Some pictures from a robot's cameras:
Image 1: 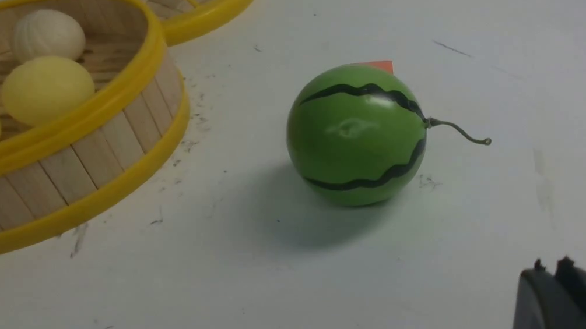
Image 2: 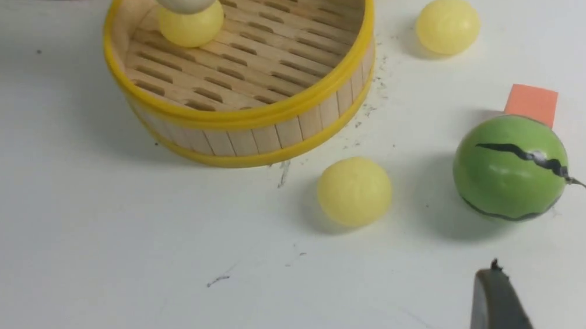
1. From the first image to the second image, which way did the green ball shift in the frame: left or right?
right
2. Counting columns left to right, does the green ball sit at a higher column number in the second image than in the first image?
yes
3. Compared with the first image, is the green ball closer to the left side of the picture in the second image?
no
